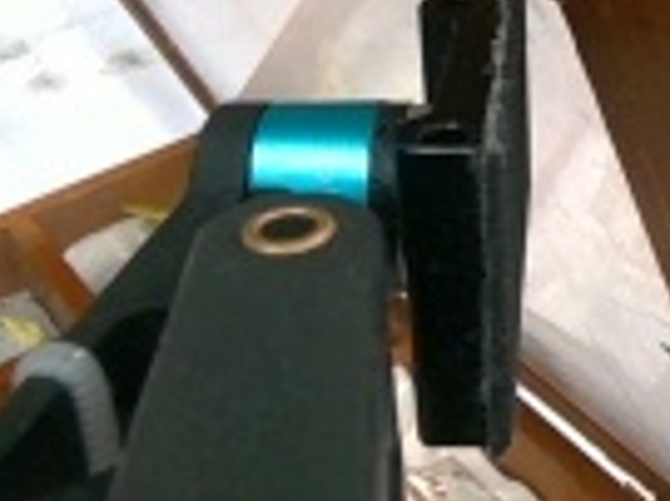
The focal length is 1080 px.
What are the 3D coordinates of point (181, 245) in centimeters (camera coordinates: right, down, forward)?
(-1.1, -0.1, 8.6)

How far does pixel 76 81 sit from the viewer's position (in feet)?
1.68

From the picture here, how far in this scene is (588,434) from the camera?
250 millimetres

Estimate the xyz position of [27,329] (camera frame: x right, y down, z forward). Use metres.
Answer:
(-0.079, 0.020, 0.318)

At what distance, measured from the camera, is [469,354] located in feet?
0.28

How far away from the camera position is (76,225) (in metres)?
0.36

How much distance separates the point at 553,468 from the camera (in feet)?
0.84

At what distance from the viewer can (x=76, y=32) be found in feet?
1.80

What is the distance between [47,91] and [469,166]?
1.494 ft

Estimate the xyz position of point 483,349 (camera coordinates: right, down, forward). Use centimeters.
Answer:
(1.2, 0.8, 8.4)

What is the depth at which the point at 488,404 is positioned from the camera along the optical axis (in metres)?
0.09

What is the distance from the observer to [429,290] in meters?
0.08

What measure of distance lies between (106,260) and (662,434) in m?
0.20

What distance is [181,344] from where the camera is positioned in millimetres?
67
